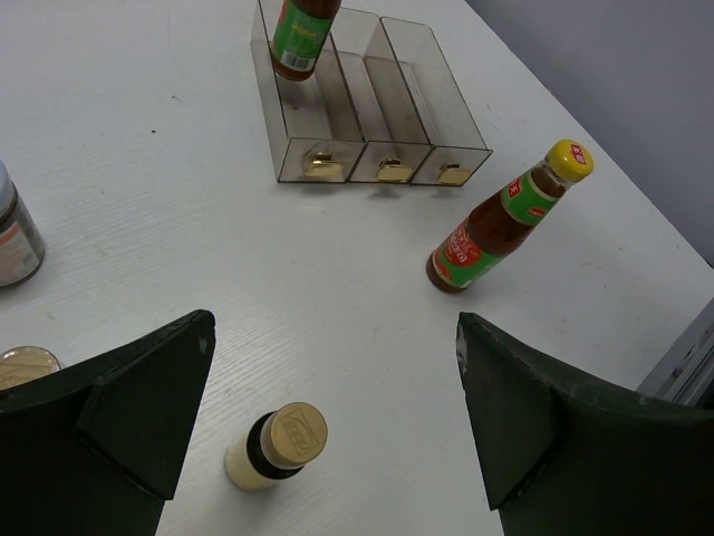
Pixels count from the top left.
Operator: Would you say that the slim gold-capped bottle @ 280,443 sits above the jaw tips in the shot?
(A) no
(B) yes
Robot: A
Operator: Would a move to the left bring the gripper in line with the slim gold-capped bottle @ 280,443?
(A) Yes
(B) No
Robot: A
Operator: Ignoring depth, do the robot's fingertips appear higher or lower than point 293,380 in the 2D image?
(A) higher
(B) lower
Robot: A
